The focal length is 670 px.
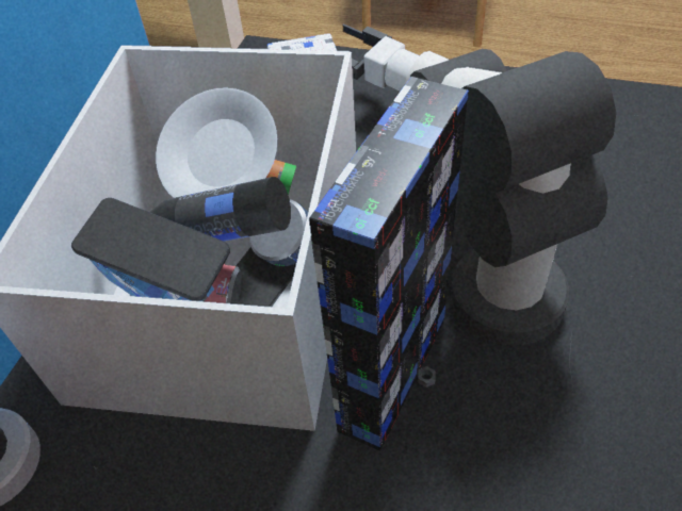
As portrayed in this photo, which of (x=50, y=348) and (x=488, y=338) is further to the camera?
(x=488, y=338)

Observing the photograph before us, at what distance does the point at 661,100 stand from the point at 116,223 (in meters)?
0.867

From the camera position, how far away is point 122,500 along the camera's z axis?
701 mm

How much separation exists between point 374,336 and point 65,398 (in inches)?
16.27

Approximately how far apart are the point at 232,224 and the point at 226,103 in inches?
7.83

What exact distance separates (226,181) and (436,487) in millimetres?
431

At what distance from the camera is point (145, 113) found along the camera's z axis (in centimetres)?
93.6

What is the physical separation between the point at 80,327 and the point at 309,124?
426mm

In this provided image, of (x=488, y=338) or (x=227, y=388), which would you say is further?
(x=488, y=338)

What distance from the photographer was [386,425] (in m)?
0.703

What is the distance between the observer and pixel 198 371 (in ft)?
2.201

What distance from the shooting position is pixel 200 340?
62.4 cm

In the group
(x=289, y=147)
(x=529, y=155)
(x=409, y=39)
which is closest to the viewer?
(x=529, y=155)

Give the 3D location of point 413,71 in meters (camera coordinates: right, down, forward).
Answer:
(0.105, -0.264, 0.962)

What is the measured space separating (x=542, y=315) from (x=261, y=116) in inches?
16.28

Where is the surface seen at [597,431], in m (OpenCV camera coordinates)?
(0.276, 0.190, 0.721)

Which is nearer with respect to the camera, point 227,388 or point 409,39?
point 227,388

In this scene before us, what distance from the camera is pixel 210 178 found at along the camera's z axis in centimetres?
83.4

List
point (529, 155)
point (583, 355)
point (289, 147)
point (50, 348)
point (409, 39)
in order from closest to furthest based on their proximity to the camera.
point (529, 155) < point (50, 348) < point (583, 355) < point (289, 147) < point (409, 39)

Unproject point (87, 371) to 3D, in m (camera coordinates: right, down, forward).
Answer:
(-0.266, 0.122, 0.704)

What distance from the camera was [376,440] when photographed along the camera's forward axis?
0.702 m

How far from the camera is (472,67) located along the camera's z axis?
0.944 meters

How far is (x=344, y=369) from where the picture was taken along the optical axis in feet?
2.037
